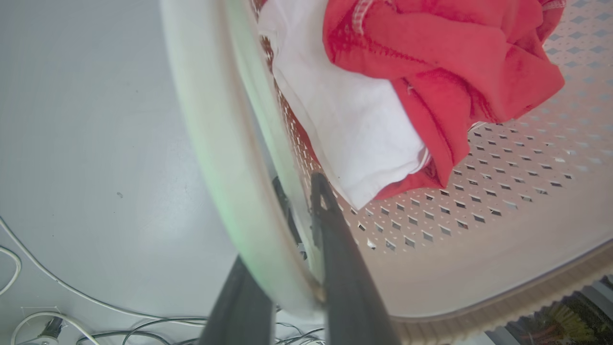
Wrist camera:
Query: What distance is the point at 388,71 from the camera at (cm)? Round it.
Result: It's 13 cm away.
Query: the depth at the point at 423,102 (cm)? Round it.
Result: It's about 15 cm away.
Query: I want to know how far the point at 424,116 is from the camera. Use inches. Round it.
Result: Looks like 6 in.
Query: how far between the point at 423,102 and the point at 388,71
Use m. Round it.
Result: About 0.03 m apart.
